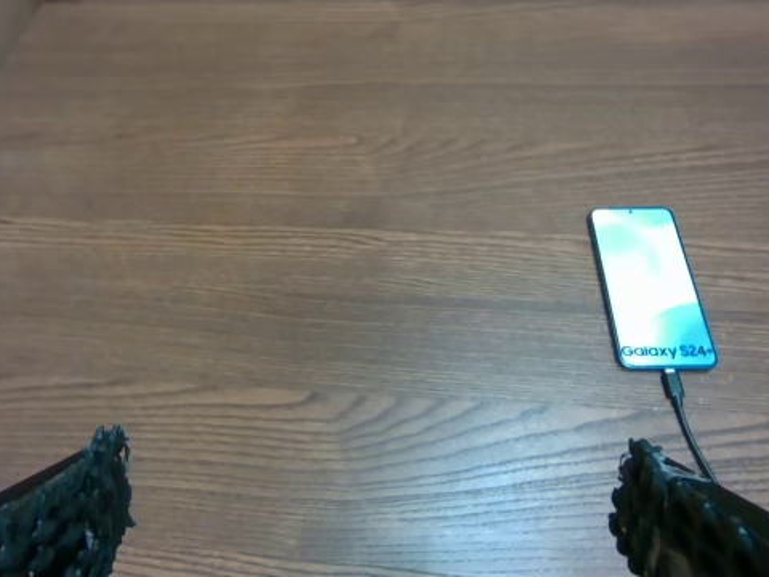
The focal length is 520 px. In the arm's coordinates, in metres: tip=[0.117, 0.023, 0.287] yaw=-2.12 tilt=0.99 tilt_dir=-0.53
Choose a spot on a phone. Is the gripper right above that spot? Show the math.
Phone: pixel (654, 305)
Spot straight below the gripper: (387, 562)
Offset right in the image ≈ 0.222 m
Offset up in the image ≈ 0.190 m
Image right, in the arm's axes = (cos(yaw), sin(yaw)) = (cos(-2.12), sin(-2.12)) = (-0.522, -0.853)
Image up, in the arm's axes = (-sin(yaw), cos(yaw)) = (0.853, -0.522)
Move = offset right × image right + offset up × image up = 0.222 × (-0.522, -0.853) + 0.190 × (0.853, -0.522) = (0.046, -0.289) m
Goal = tip + move = (0.117, 0.023) + (0.046, -0.289) = (0.163, -0.266) m
Length of the move = √(0.046² + (-0.289)²) = 0.293 m
Lined up (within 0.02 m)? 0.293 ≥ 0.02, so no
